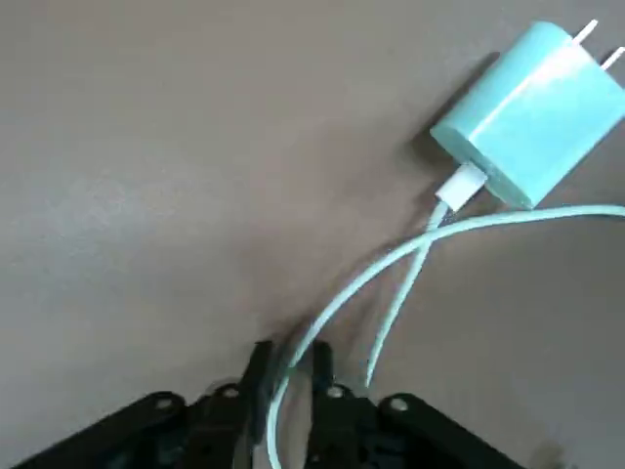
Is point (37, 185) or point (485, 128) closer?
point (485, 128)

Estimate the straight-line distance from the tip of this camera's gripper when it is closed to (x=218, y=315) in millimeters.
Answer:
38

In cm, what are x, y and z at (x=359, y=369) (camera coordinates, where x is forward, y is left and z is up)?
(16.1, -1.9, -5.5)

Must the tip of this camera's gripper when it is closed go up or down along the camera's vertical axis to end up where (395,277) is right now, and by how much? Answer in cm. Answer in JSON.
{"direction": "up", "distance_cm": 3.6}

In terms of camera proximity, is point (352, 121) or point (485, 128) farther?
point (352, 121)

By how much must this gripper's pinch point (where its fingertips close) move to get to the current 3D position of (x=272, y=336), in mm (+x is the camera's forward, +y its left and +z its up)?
(4, 9, 10)

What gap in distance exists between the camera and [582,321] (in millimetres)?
154

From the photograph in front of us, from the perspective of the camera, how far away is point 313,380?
4.70 inches

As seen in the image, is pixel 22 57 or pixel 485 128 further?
pixel 22 57

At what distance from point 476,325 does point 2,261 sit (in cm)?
20.2

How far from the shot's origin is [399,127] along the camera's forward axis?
145 millimetres

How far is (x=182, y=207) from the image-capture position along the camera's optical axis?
6.03 inches

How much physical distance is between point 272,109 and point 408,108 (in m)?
0.052

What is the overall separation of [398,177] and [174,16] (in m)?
0.105

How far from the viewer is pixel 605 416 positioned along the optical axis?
160 mm

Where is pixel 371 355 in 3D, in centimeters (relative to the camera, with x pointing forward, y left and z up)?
(15.6, -2.4, -4.7)

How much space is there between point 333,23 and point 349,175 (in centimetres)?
5.6

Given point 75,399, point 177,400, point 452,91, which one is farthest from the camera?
point 75,399

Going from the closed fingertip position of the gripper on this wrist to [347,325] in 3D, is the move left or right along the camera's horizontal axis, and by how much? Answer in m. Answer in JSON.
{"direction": "right", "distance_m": 0.022}

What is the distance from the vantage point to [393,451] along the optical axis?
0.098m

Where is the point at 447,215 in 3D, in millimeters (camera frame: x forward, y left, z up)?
(149, -53, 10)

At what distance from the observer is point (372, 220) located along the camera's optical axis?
0.151 m

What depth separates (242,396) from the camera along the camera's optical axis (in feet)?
0.361

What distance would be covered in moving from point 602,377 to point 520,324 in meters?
0.042

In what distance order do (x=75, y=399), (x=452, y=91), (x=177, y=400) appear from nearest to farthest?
(x=177, y=400), (x=452, y=91), (x=75, y=399)

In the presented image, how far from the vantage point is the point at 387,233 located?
0.151 metres
